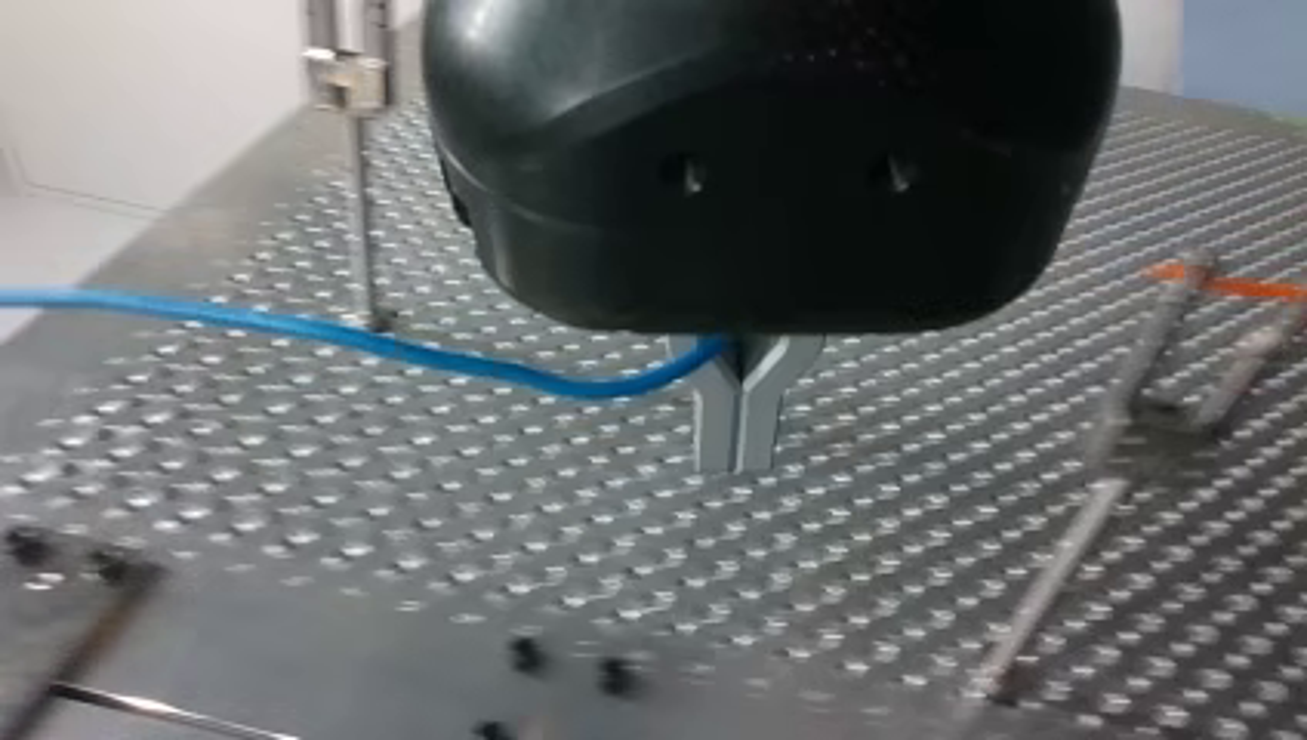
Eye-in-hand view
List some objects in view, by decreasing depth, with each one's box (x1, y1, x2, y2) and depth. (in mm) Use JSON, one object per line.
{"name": "metal rod", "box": [345, 114, 388, 330], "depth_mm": 407}
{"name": "black screw", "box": [6, 527, 55, 567], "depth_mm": 310}
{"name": "black screw", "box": [89, 546, 136, 586], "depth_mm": 308}
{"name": "black screw", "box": [509, 635, 546, 675], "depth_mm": 305}
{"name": "black screw", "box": [598, 657, 638, 697], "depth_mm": 303}
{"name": "metal rod", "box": [52, 684, 299, 740], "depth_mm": 279}
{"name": "metal rod", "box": [974, 478, 1131, 700], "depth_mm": 274}

